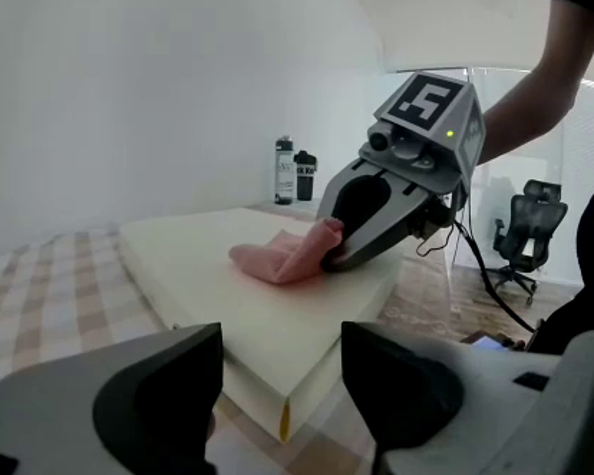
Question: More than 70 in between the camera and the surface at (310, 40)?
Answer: no

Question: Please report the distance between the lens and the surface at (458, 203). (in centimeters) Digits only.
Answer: 16.6

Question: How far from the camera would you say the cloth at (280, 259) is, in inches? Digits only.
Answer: 6.5

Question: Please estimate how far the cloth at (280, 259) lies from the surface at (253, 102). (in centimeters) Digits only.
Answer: 75.6

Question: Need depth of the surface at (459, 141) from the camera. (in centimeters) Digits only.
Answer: 12.4

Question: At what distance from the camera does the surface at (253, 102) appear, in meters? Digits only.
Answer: 0.699

